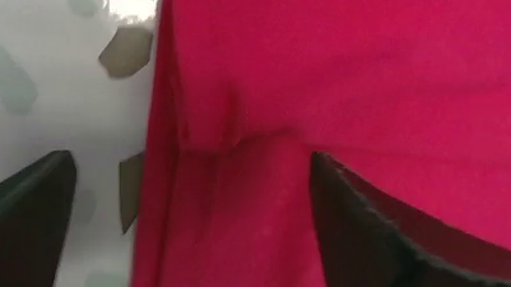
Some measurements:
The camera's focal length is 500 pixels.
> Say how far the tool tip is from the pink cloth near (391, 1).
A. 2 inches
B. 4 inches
B.
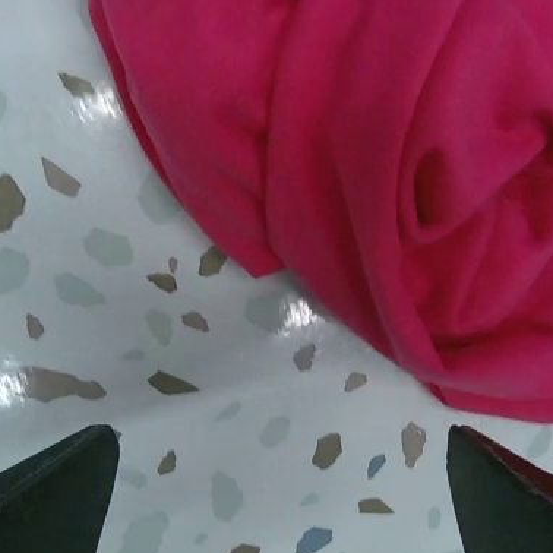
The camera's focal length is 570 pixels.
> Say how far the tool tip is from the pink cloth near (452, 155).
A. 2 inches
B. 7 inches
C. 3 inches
C.
